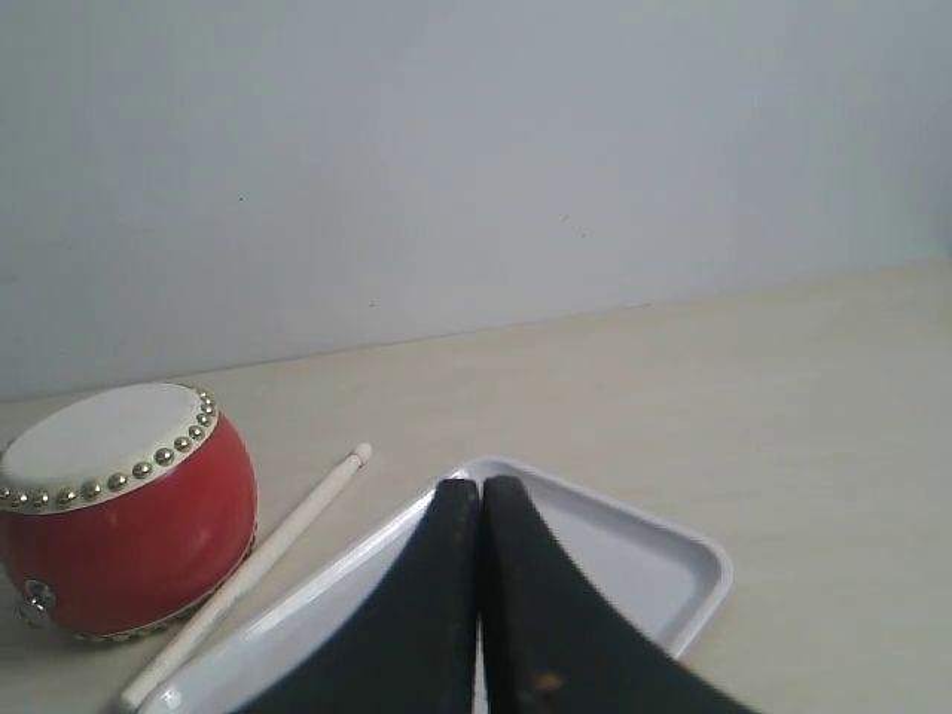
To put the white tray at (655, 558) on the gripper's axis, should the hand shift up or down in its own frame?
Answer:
down
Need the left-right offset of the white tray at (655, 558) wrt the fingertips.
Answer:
10.0 centimeters to the right
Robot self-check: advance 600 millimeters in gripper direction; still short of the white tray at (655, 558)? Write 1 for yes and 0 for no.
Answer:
0
